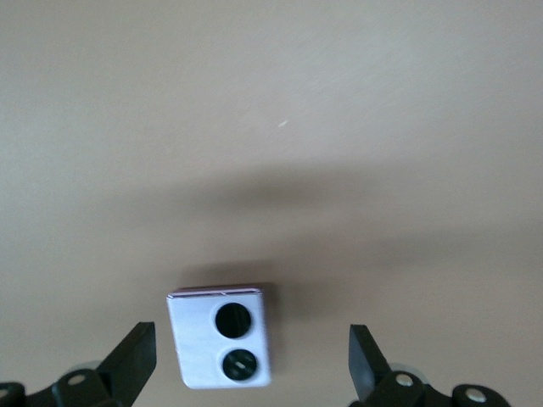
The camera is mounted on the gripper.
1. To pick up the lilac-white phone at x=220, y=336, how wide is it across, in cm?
7.5
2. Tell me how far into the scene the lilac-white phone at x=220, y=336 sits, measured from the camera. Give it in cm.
26.1
